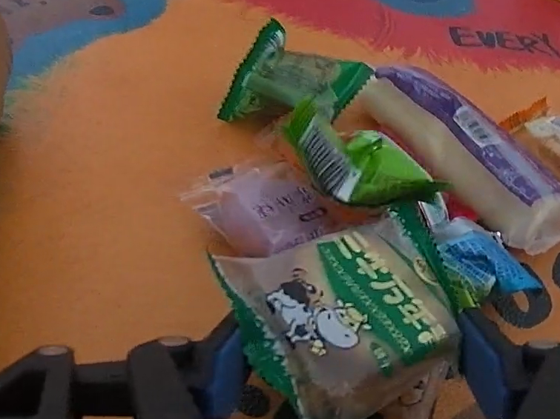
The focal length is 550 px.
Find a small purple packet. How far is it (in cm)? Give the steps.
Location: (270, 203)
Edge pixels: (225, 243), (301, 175)
Size in the image = sqrt((301 - 225)^2 + (243 - 175)^2) = 102 px
Real size: about 3.8 cm
Depth = focal length * real size / size in the image = 550 * 3.8 / 102 = 20.5 cm
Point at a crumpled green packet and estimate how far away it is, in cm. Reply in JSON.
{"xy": [366, 166], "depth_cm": 18.7}
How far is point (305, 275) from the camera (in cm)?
14.0
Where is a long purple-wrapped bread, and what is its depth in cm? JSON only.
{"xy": [470, 159], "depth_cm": 23.1}
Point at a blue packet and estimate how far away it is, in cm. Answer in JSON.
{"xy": [478, 263], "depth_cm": 19.1}
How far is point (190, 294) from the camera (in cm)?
19.1
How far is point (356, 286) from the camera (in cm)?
14.1
